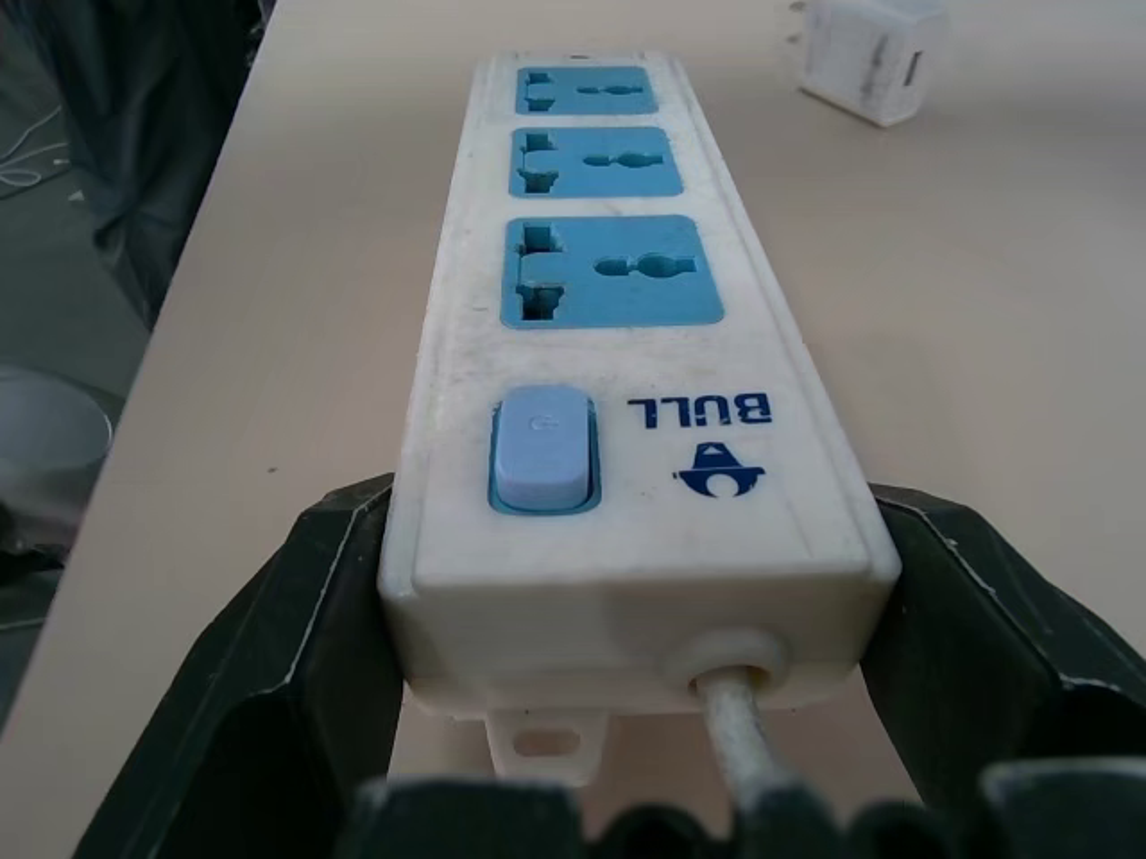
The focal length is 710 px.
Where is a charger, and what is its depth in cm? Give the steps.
Location: (871, 54)
Edges: (803, 63), (937, 63)
Span in pixels = 937 - 803 = 134 px
Real span ~ 4.4 cm
Distance from the camera = focal length * real span / span in pixels = 710 * 4.4 / 134 = 23.3 cm
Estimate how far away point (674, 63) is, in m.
0.174
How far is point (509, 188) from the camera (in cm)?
12.9
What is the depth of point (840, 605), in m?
0.073
